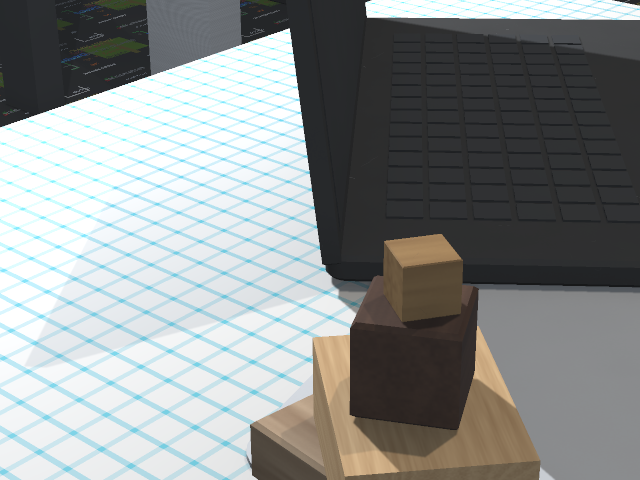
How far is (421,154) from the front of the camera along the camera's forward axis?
64.1 cm

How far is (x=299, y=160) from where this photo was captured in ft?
2.215

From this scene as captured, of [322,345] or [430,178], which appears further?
[430,178]

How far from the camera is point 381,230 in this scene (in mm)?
569

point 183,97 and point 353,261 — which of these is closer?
point 353,261

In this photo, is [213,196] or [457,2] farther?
[457,2]

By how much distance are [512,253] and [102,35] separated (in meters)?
2.752

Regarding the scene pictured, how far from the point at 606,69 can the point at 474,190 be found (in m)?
0.191

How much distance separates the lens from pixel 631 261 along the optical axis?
0.541 meters

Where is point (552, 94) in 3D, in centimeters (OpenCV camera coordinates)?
(12.4, -7.8, 71.5)

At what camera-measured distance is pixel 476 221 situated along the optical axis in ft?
1.890

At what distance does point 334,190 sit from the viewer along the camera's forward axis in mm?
543

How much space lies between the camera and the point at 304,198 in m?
0.633

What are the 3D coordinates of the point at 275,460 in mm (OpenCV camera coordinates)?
(-14, 69, 417)

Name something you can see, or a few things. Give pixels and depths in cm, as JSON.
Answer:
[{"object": "block", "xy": [422, 277], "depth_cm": 35.3}]

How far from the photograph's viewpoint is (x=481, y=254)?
0.548 metres

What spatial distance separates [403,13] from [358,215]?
35.4 cm

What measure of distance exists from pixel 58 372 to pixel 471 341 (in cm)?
18.6
